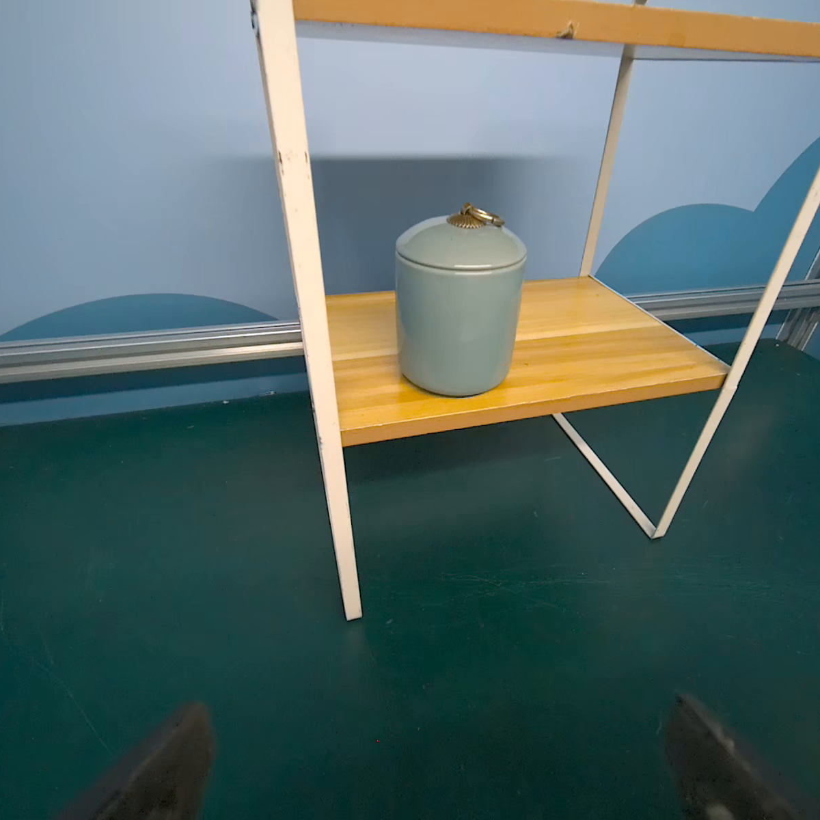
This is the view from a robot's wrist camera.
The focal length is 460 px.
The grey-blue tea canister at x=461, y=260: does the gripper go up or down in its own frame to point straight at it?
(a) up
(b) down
a
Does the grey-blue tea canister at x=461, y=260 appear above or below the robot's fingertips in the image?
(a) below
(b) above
b
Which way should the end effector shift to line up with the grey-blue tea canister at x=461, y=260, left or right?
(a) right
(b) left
a
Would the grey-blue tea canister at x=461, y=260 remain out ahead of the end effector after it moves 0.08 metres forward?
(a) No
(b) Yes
b
